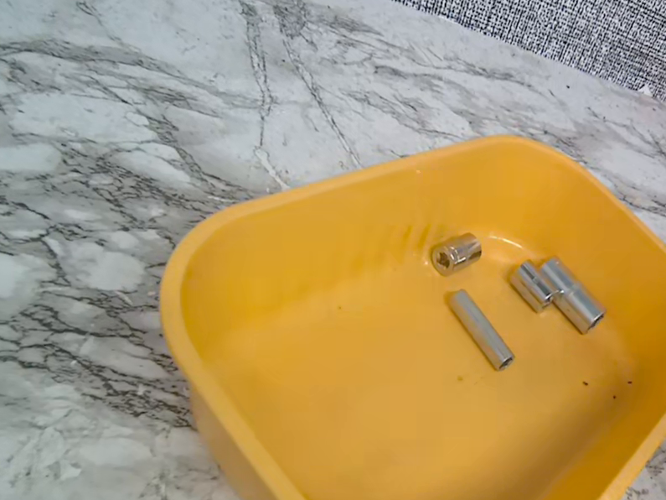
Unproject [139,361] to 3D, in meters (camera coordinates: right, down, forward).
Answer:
(-0.070, 0.041, 0.237)

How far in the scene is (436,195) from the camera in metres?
0.28

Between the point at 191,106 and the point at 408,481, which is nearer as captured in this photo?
the point at 408,481

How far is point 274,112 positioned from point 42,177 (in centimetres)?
12.2

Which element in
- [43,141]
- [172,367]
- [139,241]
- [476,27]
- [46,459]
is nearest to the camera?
[46,459]

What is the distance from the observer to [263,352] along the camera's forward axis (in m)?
0.24

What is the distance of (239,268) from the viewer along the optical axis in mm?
225

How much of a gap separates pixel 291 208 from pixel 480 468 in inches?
4.97

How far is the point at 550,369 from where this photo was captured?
27.2 cm

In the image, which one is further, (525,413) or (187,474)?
(525,413)

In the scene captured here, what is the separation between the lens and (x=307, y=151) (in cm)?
34.4

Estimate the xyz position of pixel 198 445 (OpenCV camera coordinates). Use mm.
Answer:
(-47, 68, 218)

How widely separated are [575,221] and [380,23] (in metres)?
0.23

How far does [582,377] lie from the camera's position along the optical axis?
0.27 m

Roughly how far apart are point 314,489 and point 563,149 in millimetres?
320

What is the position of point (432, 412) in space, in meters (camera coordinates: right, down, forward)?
(0.044, 0.068, 0.242)

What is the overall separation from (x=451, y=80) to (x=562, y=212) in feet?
0.55

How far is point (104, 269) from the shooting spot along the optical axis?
0.863 feet

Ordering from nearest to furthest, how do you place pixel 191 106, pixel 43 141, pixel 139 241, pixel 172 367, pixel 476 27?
pixel 172 367
pixel 139 241
pixel 43 141
pixel 191 106
pixel 476 27

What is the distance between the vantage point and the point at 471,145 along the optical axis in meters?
0.28

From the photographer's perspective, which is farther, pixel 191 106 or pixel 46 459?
pixel 191 106

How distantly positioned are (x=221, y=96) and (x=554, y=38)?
34.7 centimetres

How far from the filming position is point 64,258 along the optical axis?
262 mm
